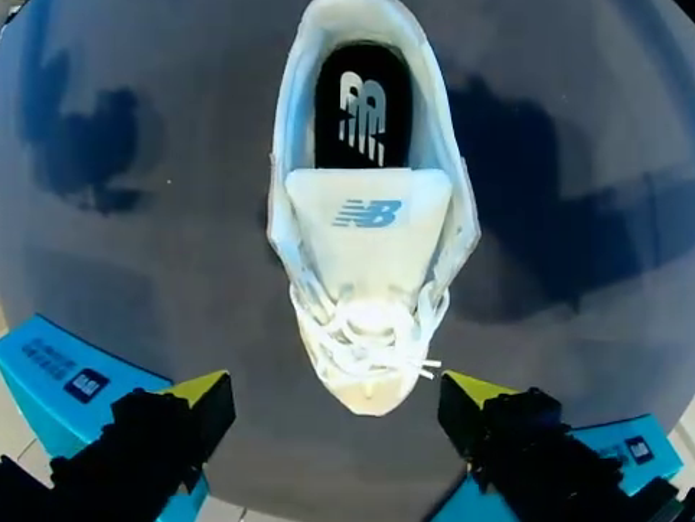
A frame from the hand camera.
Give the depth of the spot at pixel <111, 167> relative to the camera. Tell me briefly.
Looks like 0.240 m.

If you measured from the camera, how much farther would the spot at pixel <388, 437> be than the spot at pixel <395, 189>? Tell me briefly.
Looks like 0.194 m.

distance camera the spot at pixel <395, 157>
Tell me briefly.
The depth is 0.179 m.

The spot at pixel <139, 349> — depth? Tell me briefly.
Roughly 0.310 m from the viewpoint.

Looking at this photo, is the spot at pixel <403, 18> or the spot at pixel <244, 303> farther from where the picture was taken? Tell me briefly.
The farther one is the spot at pixel <244, 303>.

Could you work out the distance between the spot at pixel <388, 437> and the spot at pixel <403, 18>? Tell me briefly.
I'd say 0.368 m.

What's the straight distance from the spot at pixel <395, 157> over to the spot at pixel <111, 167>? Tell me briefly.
It comes to 0.287 m.

